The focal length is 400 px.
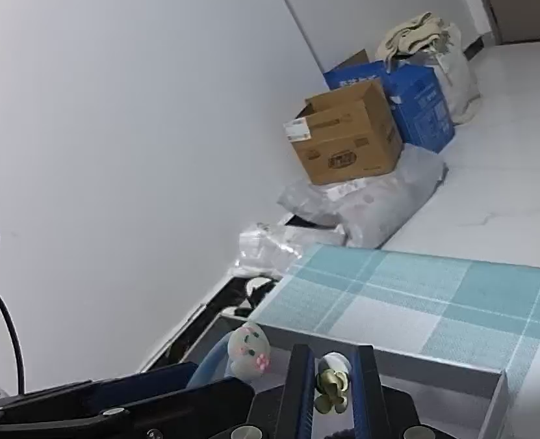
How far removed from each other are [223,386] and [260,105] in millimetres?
1090

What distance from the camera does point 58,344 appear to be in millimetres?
847

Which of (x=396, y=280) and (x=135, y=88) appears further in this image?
(x=135, y=88)

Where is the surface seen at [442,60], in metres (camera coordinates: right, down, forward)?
(0.568, -0.562, 1.211)

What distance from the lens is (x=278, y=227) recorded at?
1.102 meters

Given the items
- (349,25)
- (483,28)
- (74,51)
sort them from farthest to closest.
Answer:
1. (483,28)
2. (349,25)
3. (74,51)

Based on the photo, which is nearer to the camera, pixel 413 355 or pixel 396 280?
pixel 413 355

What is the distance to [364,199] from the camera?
1.004 metres

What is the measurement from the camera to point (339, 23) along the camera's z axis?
4.288 ft

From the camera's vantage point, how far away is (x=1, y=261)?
29.85 inches

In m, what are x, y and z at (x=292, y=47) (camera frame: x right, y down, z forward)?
(0.054, -0.543, 1.186)

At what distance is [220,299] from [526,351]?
0.953m

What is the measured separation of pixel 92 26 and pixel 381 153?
31.89 inches

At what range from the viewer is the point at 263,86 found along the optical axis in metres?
1.139

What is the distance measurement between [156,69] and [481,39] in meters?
1.985

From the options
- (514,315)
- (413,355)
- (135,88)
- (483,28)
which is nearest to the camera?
(413,355)

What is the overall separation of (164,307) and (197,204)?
0.284 meters

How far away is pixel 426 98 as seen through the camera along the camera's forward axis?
3.835 ft

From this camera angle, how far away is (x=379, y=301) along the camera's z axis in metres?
0.277

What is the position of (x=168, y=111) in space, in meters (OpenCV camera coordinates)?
(-0.264, -0.276, 0.981)

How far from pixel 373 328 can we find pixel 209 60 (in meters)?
0.953

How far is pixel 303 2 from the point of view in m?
1.203

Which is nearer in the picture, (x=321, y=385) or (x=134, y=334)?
(x=321, y=385)
